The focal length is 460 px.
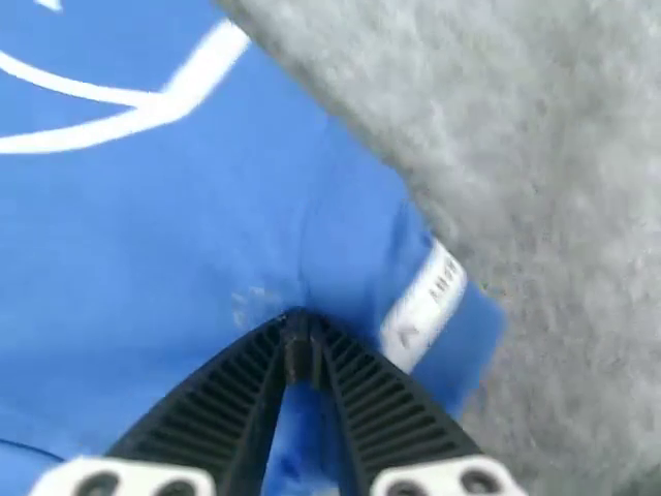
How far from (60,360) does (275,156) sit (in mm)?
80

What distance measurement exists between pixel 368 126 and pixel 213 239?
0.172 feet

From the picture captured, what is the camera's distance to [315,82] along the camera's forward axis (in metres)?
0.124

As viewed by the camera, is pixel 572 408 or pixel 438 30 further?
pixel 572 408

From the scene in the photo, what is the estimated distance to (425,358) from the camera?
0.134 meters

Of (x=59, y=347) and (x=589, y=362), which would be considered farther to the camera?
(x=589, y=362)

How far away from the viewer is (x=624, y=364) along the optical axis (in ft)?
0.527

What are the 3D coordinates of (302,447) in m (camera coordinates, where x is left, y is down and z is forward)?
(0.011, 0.058, 0.135)

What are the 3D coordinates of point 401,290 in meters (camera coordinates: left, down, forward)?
(-0.017, 0.012, 0.129)

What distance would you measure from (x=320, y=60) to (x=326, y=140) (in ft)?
0.071

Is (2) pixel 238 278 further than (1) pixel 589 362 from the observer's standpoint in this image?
No

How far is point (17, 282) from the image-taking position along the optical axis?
0.394 ft

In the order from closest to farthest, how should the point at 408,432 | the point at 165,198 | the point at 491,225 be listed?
the point at 408,432
the point at 165,198
the point at 491,225

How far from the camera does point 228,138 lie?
0.390 feet

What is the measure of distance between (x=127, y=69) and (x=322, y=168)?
5.2 cm

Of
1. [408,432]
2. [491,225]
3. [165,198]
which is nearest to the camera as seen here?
[408,432]

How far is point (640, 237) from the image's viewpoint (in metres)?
0.151

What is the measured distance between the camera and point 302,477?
0.450 feet

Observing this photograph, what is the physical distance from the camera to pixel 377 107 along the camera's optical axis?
0.424 ft

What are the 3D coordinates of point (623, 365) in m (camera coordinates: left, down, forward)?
(-0.097, 0.040, 0.161)

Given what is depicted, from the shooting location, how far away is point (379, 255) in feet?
0.415

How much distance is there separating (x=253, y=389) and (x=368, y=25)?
9.6 centimetres

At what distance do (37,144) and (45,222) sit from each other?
0.019 m
